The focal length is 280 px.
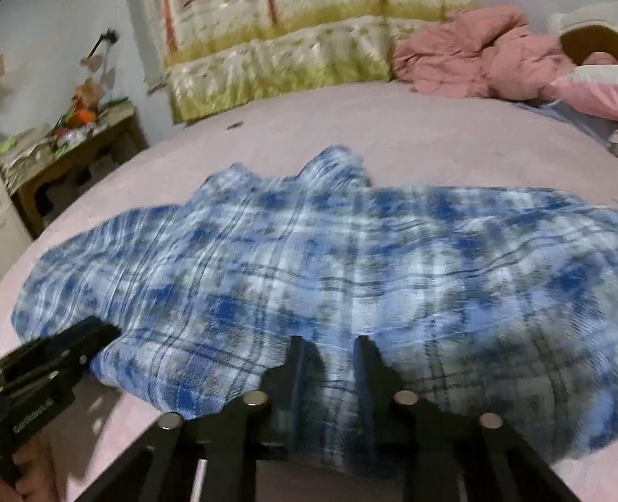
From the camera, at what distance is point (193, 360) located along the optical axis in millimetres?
123

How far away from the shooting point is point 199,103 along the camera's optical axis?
4.079ft

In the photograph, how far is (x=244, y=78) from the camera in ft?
3.966

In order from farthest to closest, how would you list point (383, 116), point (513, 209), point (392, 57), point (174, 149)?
point (392, 57) → point (174, 149) → point (383, 116) → point (513, 209)

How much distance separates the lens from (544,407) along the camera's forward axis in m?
0.069

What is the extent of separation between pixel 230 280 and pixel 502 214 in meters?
0.182

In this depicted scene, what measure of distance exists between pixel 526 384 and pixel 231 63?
1.538m

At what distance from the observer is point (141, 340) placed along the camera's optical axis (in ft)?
0.459

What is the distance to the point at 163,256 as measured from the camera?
0.200 m

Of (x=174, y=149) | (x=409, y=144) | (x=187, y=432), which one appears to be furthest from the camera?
(x=174, y=149)

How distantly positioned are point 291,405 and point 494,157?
1.272 feet

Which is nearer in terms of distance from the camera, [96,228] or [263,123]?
[96,228]

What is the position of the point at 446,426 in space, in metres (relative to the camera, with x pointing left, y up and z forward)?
(-0.036, -0.046, 0.057)

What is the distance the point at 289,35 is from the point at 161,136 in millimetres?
1026

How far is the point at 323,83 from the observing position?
3.880 ft

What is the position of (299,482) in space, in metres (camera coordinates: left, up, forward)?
(0.005, -0.091, 0.084)

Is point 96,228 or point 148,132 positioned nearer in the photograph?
point 96,228

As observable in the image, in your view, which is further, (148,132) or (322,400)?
(148,132)

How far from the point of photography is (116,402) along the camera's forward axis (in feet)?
0.437

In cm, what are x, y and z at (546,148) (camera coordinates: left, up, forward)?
(-38.5, 18.1, 31.9)

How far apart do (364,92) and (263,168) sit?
2.318 feet

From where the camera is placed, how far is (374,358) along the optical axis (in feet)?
0.309

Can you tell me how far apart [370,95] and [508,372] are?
36.60 inches
